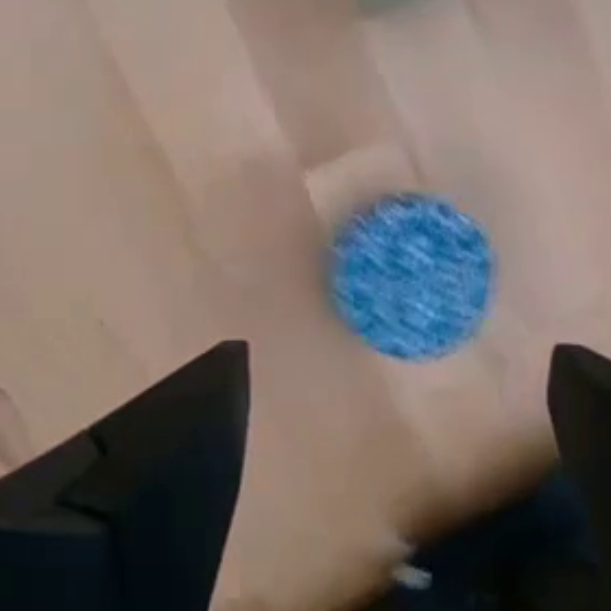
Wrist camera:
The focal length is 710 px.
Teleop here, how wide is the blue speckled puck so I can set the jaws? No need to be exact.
6 centimetres
